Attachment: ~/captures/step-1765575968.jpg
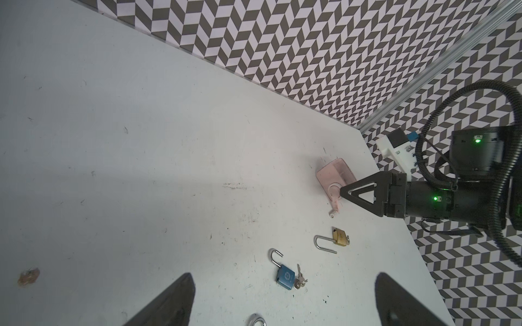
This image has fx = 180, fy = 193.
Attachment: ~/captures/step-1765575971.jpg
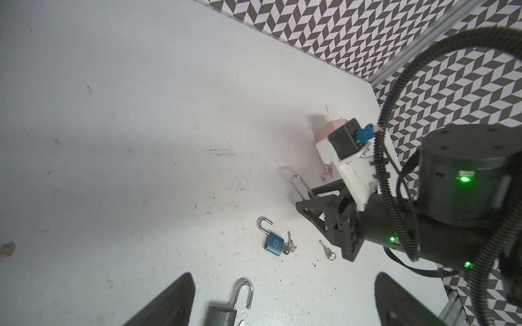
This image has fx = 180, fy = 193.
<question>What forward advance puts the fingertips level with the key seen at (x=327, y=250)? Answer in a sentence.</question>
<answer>The fingertips would draw level with the key seen at (x=327, y=250) after a forward move of 7.0 in.</answer>
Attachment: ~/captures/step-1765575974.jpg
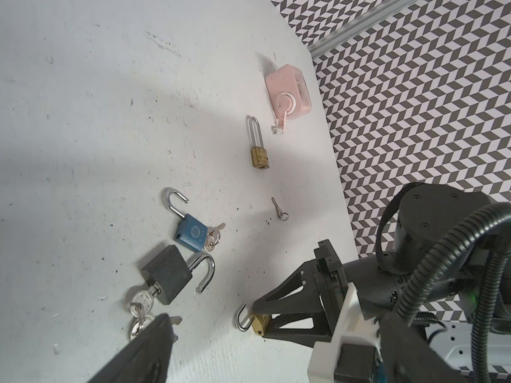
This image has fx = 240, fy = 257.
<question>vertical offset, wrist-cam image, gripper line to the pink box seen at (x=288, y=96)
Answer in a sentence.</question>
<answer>In the wrist camera image, the vertical offset of the pink box seen at (x=288, y=96) from the gripper's pointing line is 1.4 in up.</answer>
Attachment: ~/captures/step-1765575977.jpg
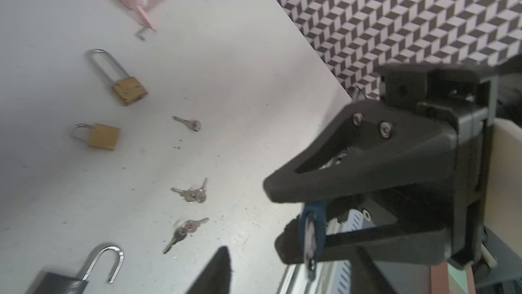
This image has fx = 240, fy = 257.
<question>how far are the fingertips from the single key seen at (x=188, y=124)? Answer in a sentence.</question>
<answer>Measured from the fingertips, the single key seen at (x=188, y=124) is 11.4 in away.</answer>
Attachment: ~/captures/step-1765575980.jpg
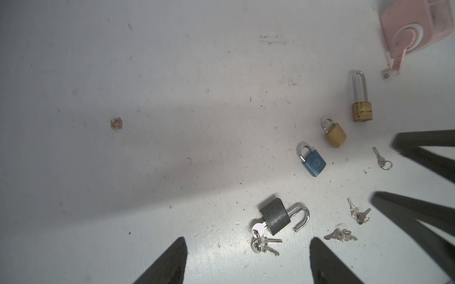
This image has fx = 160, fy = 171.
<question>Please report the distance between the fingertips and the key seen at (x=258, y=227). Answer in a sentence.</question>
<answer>Distance from the claw tips to the key seen at (x=258, y=227) is estimated at 4.1 in.</answer>
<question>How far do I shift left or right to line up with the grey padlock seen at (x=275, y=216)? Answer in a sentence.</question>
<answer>Relative to the jaws, the side-to-side position of the grey padlock seen at (x=275, y=216) is 1.4 in right.</answer>
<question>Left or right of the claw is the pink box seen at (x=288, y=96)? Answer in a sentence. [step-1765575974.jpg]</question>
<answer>To center on the pink box seen at (x=288, y=96), the arm must translate right.</answer>
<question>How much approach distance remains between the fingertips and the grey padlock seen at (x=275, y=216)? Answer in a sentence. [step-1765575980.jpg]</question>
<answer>For the fingertips to be even with the grey padlock seen at (x=275, y=216), the arm must advance 3.0 in.</answer>
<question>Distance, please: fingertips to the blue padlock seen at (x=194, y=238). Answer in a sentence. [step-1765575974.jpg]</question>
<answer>The blue padlock seen at (x=194, y=238) lies roughly 5.5 in from the fingertips.</answer>
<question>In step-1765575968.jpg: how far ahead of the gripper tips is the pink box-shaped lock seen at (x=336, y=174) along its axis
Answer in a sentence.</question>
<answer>The approach-axis offset between the TCP and the pink box-shaped lock seen at (x=336, y=174) is 11.9 in.</answer>
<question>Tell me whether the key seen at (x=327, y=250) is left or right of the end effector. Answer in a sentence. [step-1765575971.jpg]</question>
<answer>For alignment with the key seen at (x=327, y=250), the direction of travel is right.</answer>
